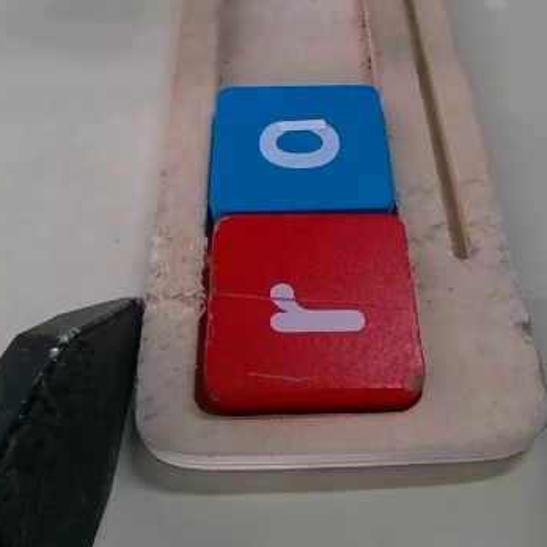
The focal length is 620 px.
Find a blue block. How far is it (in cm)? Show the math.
Location: (296, 148)
Edges: (213, 154), (387, 145)
Span in the image = √((387 − 213)² + (154 − 145)²) = 174 px
Physical span ≈ 3.1 cm
Depth = focal length × physical span / span in the image = 620 × 3.1 / 174 = 11.0 cm
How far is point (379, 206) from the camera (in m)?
0.104
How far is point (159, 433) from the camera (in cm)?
8.7
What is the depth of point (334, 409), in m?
0.088
